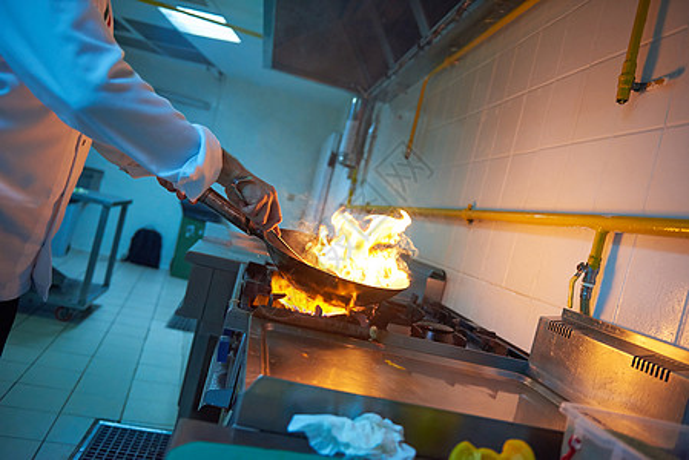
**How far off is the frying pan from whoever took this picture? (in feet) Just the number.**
4.5

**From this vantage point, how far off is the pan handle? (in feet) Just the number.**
4.4

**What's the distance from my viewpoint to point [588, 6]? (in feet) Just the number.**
5.5

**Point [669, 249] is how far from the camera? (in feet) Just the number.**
4.1

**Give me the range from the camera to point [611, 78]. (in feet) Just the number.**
5.0

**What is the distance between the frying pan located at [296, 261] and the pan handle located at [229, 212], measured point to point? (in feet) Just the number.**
0.6

